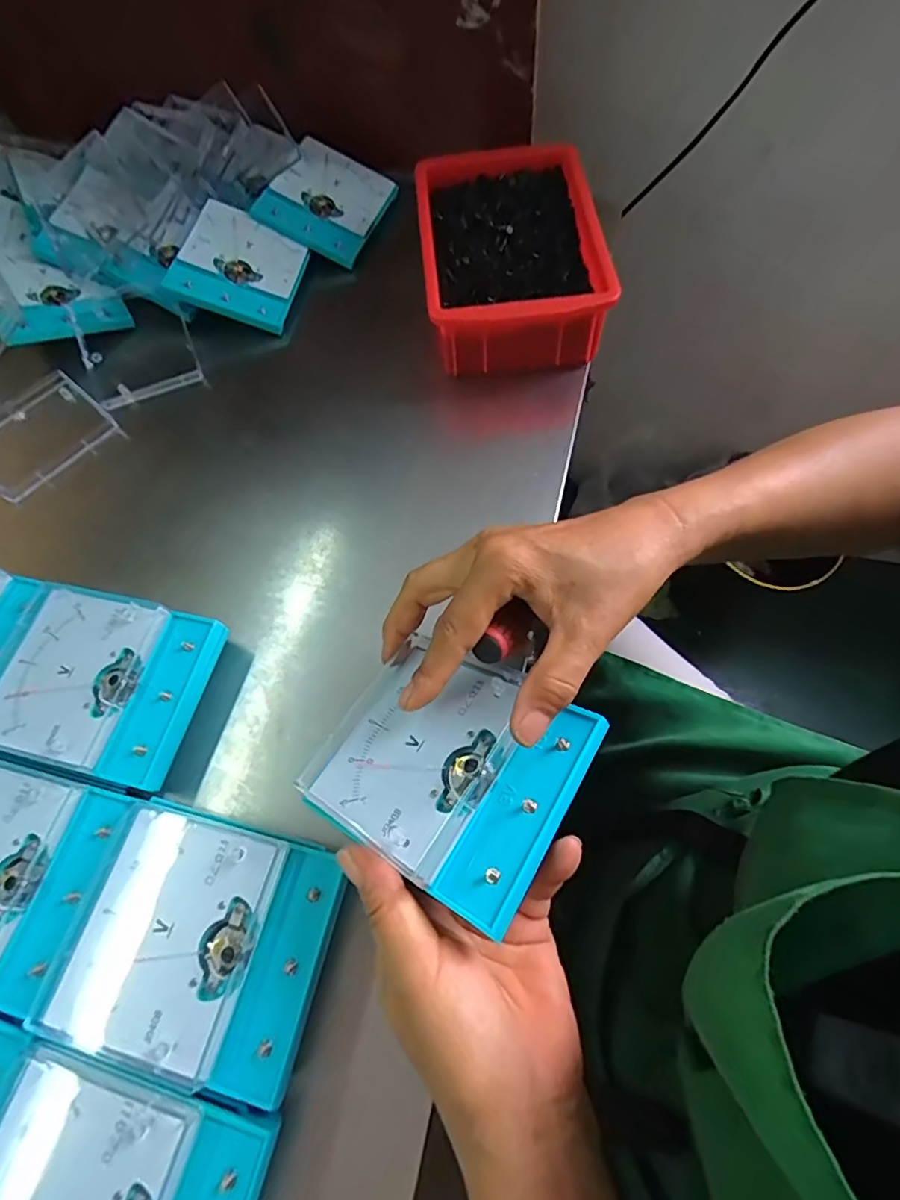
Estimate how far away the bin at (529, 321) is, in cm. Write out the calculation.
Edge pixels: (516, 147), (516, 373)
True span: about 18.5 cm
Apparent span = 373 - 147 = 226 px
Focal length: about 560 px
Distance = focal length * true span / apparent span = 560 * 18.5 / 226 = 45.8 cm
